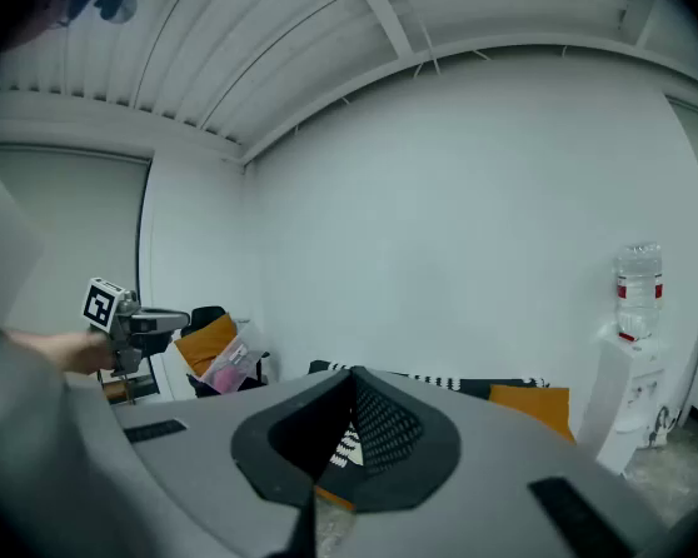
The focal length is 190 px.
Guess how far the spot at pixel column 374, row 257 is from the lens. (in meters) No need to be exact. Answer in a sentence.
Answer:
The spot at pixel column 374, row 257 lies at roughly 1.23 m from the camera.
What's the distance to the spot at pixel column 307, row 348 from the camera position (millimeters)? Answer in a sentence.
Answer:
In camera coordinates, the spot at pixel column 307, row 348 has a depth of 1589 mm.
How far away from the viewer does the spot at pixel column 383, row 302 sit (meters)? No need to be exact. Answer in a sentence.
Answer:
The spot at pixel column 383, row 302 sits 1.20 m from the camera.
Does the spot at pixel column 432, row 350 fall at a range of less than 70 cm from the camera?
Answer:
No
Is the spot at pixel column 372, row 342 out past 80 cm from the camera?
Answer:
Yes
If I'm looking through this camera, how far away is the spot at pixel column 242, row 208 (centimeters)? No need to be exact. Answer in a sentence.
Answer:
In camera coordinates, the spot at pixel column 242, row 208 has a depth of 208 cm.
